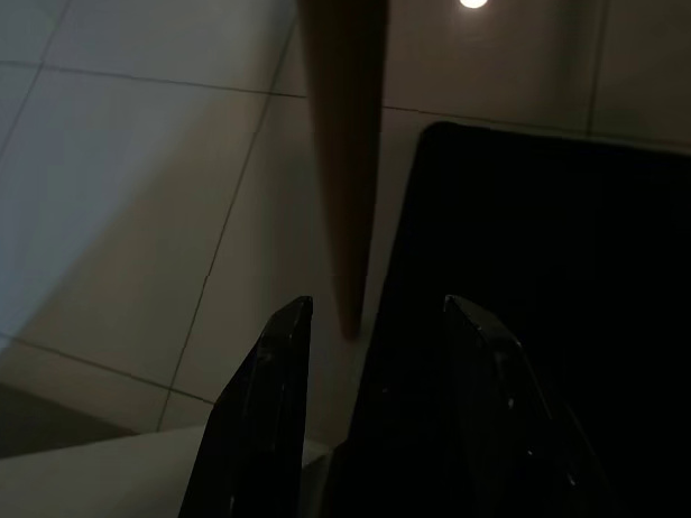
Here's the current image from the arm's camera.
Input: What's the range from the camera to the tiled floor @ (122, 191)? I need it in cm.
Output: About 90.8 centimeters
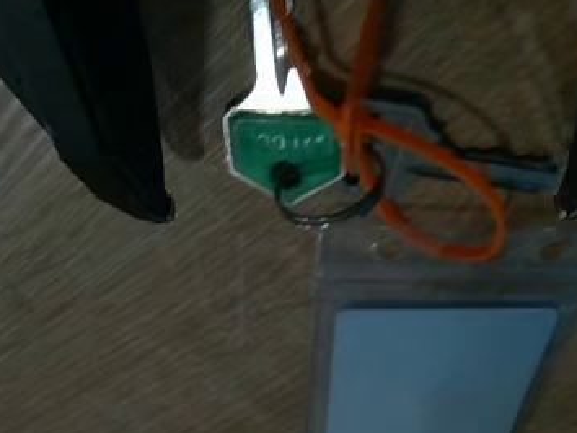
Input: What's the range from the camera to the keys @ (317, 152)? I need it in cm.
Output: About 11.1 centimeters
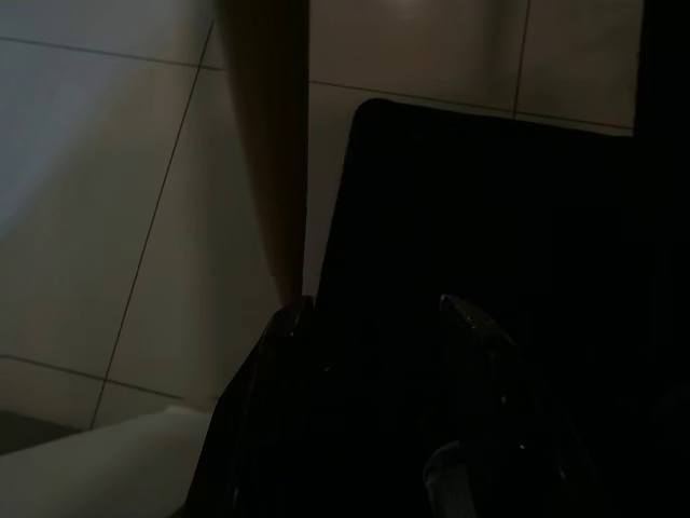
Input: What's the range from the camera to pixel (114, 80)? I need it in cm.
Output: About 85.5 centimeters
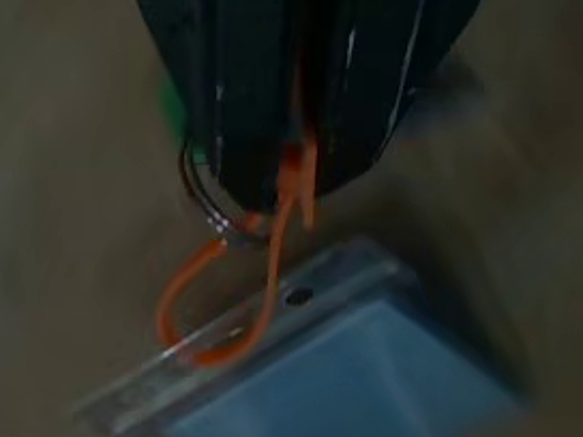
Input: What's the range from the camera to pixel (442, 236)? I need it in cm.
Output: About 16.6 centimeters
